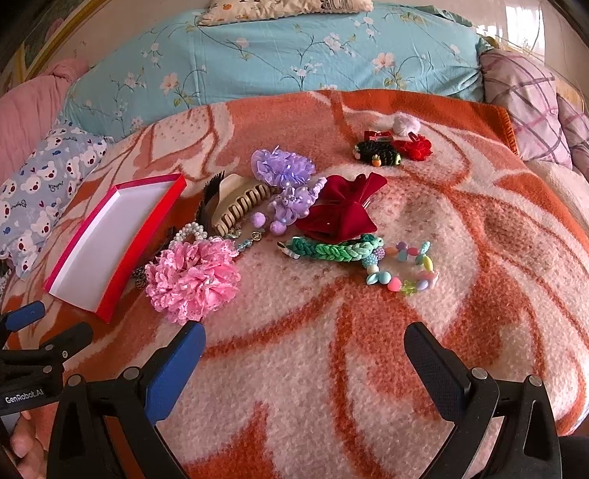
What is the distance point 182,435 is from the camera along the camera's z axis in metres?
0.111

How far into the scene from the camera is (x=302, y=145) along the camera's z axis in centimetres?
39.0

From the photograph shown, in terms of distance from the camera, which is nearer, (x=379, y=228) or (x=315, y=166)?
(x=379, y=228)

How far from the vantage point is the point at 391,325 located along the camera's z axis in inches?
5.86

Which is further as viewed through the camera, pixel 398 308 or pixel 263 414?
pixel 398 308

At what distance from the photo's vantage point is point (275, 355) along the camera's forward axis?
0.493ft

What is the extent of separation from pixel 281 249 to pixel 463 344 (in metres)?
0.172

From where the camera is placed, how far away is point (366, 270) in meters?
0.186

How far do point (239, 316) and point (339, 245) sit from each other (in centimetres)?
9.9

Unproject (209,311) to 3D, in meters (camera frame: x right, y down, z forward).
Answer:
(-0.072, 0.059, 0.185)

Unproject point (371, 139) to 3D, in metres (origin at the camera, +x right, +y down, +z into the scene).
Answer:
(0.122, -0.163, 0.348)

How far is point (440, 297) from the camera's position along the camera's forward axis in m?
0.156

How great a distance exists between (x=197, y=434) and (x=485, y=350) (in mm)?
213

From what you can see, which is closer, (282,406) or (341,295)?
(282,406)

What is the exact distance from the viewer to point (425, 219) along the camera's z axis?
0.228 m

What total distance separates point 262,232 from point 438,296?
0.184 m

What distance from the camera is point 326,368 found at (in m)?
0.138

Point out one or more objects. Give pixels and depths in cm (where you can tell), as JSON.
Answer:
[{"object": "bead bracelet", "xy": [405, 271]}, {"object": "red bow", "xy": [343, 211], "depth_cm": 22.1}, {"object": "teal floral quilt", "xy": [298, 54], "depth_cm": 47.2}, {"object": "pink flower scrunchie", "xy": [192, 280], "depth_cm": 17.1}, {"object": "green braid", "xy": [333, 249], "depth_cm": 18.9}]
